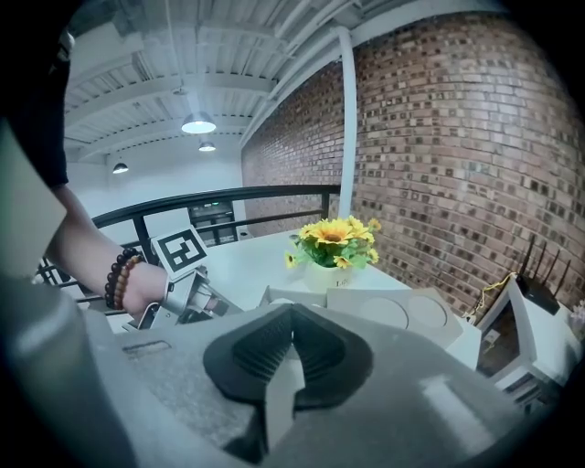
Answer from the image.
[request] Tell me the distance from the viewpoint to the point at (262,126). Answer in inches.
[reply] It's about 98.5 inches away.
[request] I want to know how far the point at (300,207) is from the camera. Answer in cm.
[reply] It's about 191.7 centimeters away.
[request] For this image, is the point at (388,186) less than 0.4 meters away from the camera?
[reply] no
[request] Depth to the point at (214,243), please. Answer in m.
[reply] 5.400 meters from the camera.
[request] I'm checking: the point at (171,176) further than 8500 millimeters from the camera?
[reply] no
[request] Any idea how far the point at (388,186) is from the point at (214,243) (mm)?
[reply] Close to 6140 millimeters.
